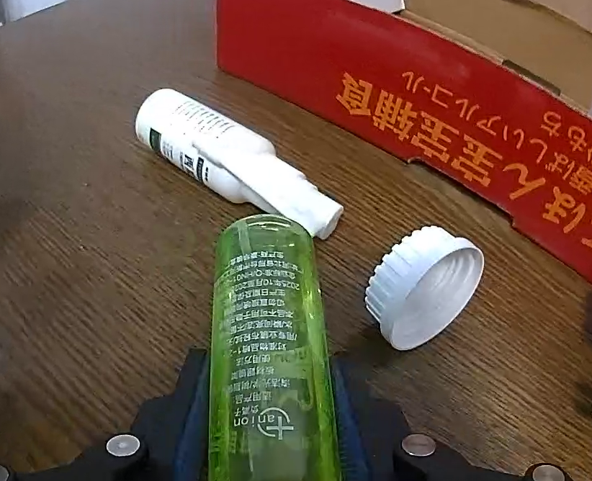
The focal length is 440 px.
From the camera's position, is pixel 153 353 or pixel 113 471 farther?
pixel 153 353

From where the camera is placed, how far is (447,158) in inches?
7.63

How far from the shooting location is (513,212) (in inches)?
7.34

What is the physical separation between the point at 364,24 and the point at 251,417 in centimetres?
16.2

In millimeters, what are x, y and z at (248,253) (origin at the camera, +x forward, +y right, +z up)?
(122, -13, -4)

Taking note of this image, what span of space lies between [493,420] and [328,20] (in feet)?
0.580

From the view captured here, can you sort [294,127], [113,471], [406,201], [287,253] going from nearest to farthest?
[113,471], [287,253], [406,201], [294,127]

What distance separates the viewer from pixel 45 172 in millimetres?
176

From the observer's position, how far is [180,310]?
14.1 cm

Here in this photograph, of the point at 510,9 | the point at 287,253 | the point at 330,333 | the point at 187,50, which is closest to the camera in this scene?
the point at 287,253

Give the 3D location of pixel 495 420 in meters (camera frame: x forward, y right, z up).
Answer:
(0.129, 0.068, -0.060)

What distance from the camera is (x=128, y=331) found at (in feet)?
0.437

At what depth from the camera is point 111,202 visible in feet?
0.556

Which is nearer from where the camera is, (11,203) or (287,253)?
(287,253)

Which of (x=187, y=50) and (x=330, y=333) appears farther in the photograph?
(x=187, y=50)

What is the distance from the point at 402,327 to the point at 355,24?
13.0 cm

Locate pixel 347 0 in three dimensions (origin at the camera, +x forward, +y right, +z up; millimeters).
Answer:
(172, 24, 105)

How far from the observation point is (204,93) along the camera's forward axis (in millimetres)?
232

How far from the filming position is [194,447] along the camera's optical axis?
0.279ft

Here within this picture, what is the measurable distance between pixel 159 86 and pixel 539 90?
0.195 meters

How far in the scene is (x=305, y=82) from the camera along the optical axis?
218 mm

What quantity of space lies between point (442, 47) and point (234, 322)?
0.439 feet

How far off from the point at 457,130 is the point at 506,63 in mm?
223
